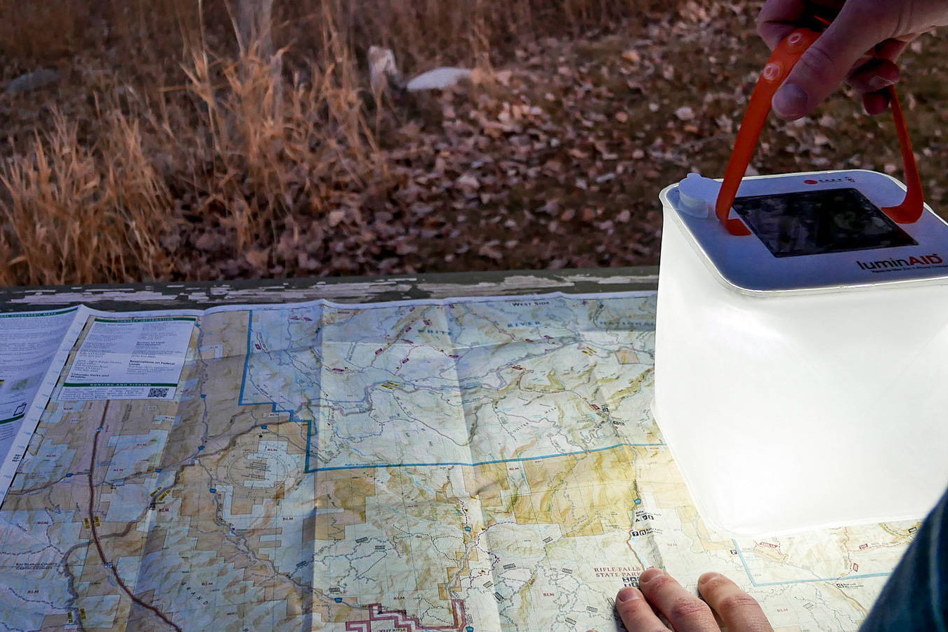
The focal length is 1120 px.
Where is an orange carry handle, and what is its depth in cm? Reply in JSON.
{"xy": [762, 112], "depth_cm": 60.6}
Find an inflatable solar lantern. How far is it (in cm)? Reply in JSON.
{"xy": [811, 340], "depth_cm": 59.1}
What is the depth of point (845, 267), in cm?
58.4
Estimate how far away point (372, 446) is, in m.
0.742
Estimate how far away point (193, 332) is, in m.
0.842
